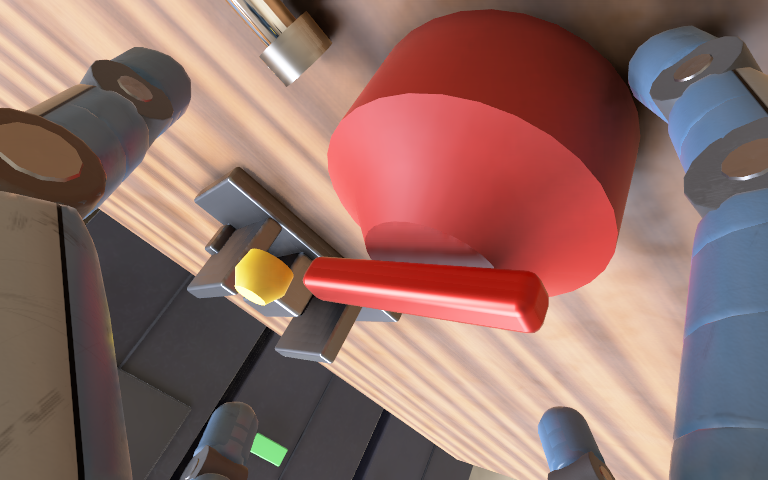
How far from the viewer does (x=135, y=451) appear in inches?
67.49

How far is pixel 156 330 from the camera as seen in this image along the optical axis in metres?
1.83

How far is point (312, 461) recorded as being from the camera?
2.19 m

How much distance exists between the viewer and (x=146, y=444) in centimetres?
174.0

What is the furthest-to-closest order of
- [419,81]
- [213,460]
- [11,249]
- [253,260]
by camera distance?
[253,260] > [213,460] > [419,81] > [11,249]

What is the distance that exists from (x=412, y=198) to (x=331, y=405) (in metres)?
2.34

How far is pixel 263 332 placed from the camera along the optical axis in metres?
2.26

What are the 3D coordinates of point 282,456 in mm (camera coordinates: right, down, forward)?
(-462, 985, 2052)

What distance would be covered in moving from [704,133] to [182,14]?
0.22m

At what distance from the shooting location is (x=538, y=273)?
15.0 centimetres

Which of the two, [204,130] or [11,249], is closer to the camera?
[11,249]

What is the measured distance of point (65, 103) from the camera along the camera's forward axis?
3.53 inches

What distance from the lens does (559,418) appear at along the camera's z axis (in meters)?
0.20

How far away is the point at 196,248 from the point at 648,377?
451 mm

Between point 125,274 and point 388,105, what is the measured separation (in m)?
1.95

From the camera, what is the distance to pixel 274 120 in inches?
9.86

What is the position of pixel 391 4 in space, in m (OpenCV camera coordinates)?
(0.003, -0.085, 0.163)

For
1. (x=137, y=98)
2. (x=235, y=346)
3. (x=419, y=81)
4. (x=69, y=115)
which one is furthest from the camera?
(x=235, y=346)

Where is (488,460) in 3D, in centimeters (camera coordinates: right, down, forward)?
(17.5, 37.0, 75.6)

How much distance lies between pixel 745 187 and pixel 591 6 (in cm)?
8.8

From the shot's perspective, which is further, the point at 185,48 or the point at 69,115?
the point at 185,48

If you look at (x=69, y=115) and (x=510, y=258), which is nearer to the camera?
(x=69, y=115)

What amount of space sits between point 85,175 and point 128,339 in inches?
77.77
